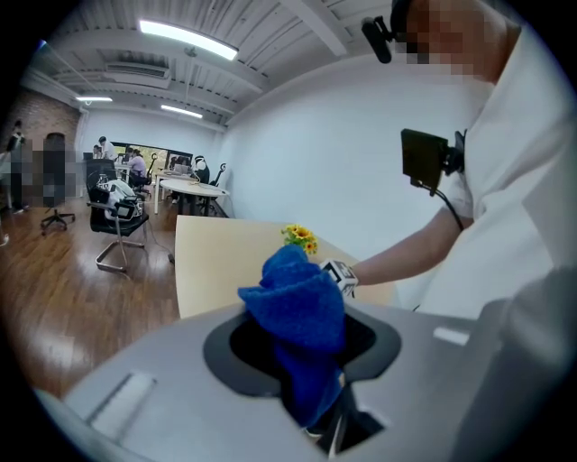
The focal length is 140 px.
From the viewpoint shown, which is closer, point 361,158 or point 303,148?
point 361,158

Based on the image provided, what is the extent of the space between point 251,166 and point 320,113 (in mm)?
1357

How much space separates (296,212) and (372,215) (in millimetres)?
733

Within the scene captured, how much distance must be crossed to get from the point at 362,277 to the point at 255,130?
2.69 m

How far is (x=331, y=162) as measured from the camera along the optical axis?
3.500 ft

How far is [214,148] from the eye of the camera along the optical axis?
12.717 feet

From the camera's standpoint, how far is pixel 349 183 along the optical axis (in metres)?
0.96

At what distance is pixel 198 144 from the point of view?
3624mm

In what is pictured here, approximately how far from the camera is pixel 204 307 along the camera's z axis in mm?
272

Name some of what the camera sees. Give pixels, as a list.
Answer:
- crumpled blue cloth (293, 299)

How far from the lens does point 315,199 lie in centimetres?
119.6

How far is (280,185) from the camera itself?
154.8 centimetres

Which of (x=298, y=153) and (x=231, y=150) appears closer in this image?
(x=298, y=153)

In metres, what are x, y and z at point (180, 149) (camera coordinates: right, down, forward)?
(-3.573, -2.561, 3.323)

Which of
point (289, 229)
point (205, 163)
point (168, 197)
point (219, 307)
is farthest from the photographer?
point (168, 197)

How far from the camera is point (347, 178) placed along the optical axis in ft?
3.18

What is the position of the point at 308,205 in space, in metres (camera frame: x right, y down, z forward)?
(0.165, -0.216, 1.256)

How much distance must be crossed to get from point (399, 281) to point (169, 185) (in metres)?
2.30
